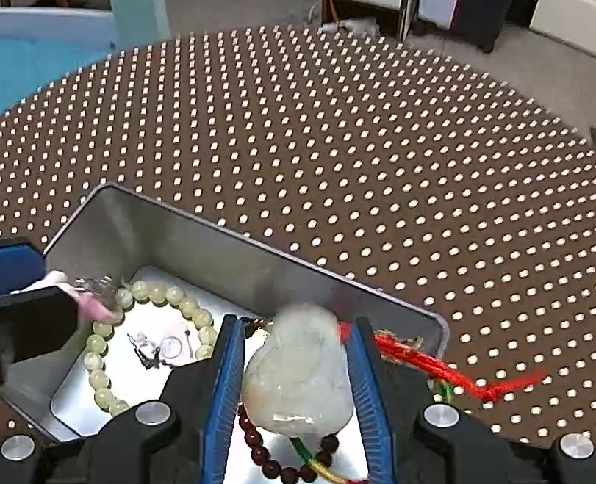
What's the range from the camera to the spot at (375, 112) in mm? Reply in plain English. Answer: It's about 297 millimetres away.
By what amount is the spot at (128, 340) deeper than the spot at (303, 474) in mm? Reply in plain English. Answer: By about 37 millimetres.
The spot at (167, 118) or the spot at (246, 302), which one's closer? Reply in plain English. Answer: Going with the spot at (246, 302).
